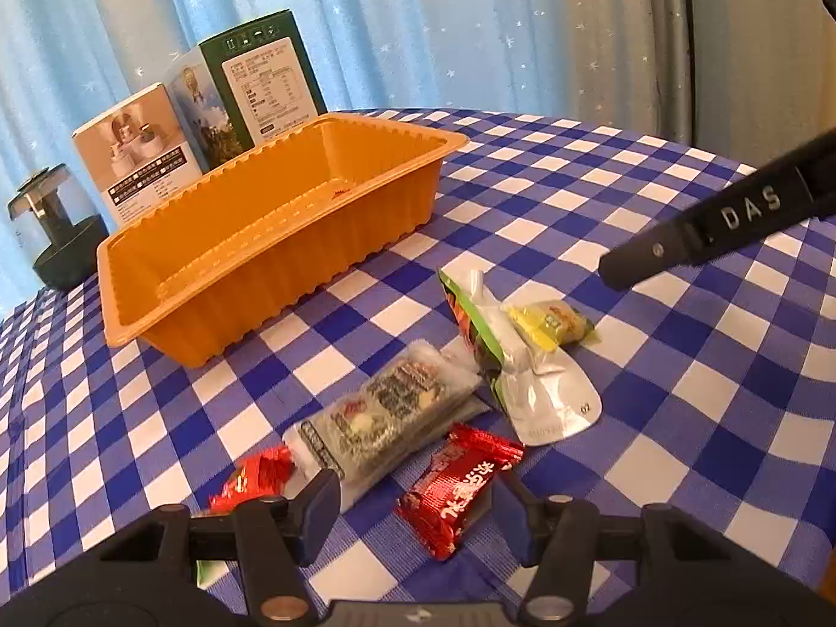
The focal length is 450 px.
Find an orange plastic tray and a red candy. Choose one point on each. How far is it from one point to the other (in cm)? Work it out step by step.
Orange plastic tray: pixel (270, 259), depth ≈ 26.1 cm
Red candy: pixel (465, 465), depth ≈ 16.5 cm
Gap across the image ≈ 14.9 cm
Depth gap = 26.1 - 16.5 = 9.6 cm
Straight-line distance = √(gap across the image² + depth gap²) = √(14.9² + 9.6²) = 17.7 cm
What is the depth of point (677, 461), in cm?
16.2
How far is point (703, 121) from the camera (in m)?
0.948
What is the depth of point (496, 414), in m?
0.201
